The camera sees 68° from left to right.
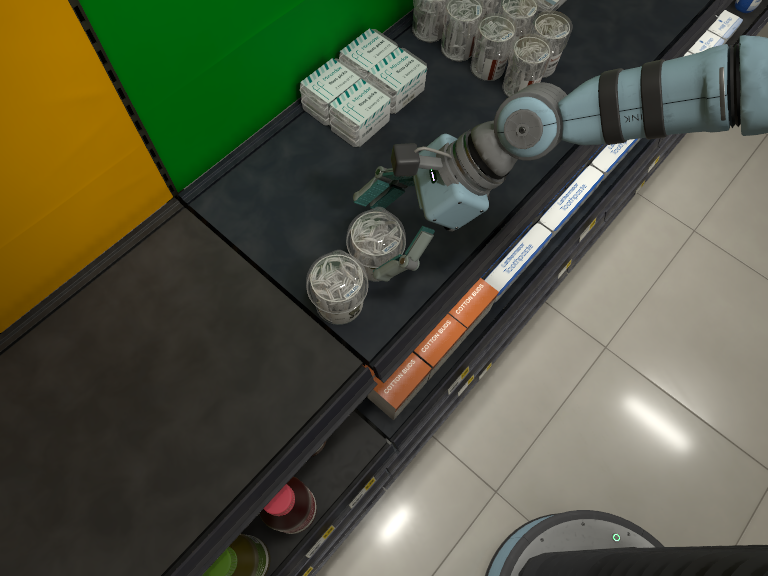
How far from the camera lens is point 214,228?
773 millimetres

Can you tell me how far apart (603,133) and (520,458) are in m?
1.41

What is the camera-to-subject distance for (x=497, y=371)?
184.0 centimetres

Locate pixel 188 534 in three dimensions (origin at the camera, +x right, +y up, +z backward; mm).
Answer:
(-208, -262, -609)

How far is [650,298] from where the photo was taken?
1967 millimetres

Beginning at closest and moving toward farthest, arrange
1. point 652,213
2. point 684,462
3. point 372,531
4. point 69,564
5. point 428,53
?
point 69,564
point 428,53
point 372,531
point 684,462
point 652,213

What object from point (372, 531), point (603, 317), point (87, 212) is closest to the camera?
point (87, 212)

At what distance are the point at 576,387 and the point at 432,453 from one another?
0.51 metres

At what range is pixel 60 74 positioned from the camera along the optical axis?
543 millimetres

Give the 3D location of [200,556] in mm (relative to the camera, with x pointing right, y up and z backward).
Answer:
(-196, -287, -612)

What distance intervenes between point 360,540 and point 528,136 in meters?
1.41

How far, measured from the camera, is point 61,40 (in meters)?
0.52

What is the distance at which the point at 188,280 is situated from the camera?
2.408 ft

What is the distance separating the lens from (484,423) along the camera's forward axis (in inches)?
69.62

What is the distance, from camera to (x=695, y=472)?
67.94 inches

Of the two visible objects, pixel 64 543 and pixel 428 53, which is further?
pixel 428 53

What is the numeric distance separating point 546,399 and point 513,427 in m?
0.14

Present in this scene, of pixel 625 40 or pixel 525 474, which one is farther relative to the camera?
pixel 525 474

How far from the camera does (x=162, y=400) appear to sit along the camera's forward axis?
0.67 metres

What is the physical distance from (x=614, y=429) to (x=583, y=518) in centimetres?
42.4

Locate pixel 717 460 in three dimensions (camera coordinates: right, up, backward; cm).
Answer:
(101.3, -52.4, -174.3)

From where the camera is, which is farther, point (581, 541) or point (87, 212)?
point (581, 541)

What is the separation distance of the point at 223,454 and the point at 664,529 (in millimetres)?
1503
